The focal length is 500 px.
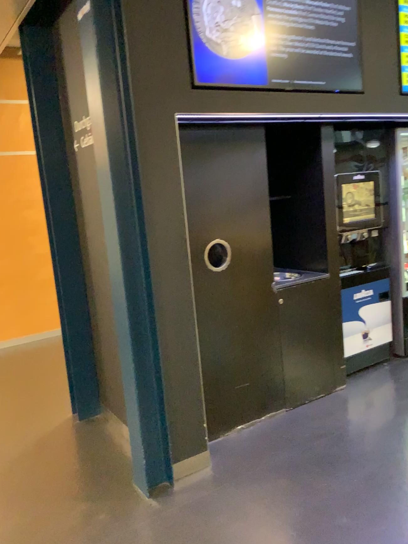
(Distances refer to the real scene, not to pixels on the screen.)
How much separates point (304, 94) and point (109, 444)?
2.39 meters

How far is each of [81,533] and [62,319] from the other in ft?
4.96

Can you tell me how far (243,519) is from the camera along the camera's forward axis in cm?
224

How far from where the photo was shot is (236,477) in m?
2.60

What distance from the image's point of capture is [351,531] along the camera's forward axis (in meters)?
2.11

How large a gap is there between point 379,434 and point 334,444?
0.89 ft

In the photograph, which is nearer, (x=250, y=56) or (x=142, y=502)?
(x=142, y=502)

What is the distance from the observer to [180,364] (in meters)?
2.59

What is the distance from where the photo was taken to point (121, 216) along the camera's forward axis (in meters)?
2.33

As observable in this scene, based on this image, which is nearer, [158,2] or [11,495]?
[158,2]

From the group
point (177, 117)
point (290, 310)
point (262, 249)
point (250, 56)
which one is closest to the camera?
point (177, 117)

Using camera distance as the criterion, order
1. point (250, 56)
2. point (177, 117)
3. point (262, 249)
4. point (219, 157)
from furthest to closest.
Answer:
point (262, 249)
point (219, 157)
point (250, 56)
point (177, 117)

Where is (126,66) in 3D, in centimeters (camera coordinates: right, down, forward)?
(-36, -96, 231)

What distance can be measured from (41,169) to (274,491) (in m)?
2.43

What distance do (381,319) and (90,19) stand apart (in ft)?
9.78

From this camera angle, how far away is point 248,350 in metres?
3.12

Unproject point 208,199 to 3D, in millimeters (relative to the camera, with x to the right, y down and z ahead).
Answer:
(24, -414, 2863)

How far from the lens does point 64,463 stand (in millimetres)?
2883

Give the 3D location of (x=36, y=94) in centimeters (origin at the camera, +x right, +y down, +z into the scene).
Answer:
(-107, -114, 318)

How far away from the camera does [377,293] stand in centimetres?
388

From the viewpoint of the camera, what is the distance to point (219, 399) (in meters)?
3.02

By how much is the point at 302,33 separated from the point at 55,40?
1.48 meters

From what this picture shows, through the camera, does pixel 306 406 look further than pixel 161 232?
Yes
